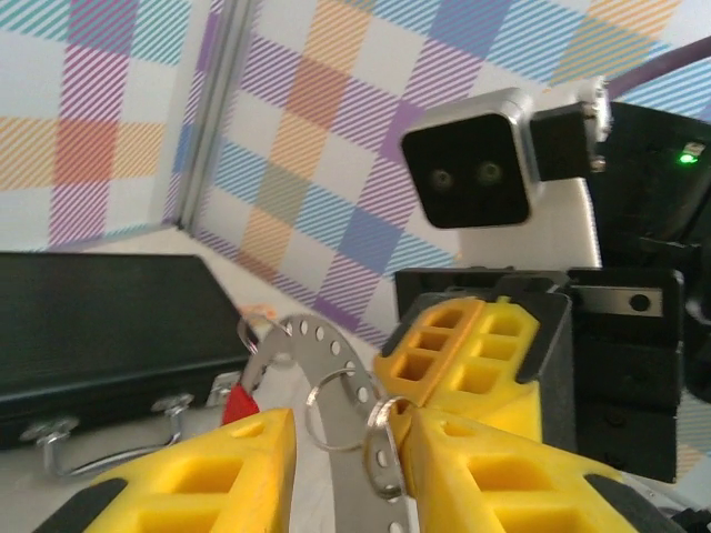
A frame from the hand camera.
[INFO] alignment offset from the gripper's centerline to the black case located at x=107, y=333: 22.0 centimetres to the left / 15.3 centimetres down
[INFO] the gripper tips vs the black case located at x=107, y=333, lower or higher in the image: lower
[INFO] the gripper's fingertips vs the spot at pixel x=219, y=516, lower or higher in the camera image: higher
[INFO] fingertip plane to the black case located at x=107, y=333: 25.9 centimetres
